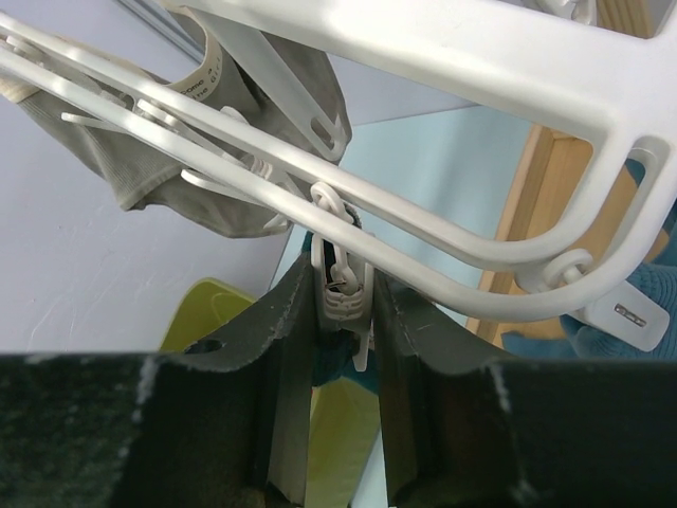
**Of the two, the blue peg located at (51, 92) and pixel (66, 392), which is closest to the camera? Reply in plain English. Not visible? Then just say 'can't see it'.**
can't see it

**Is there a white clip peg in view?**
yes

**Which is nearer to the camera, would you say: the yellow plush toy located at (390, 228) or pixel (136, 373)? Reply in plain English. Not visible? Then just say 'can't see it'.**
can't see it

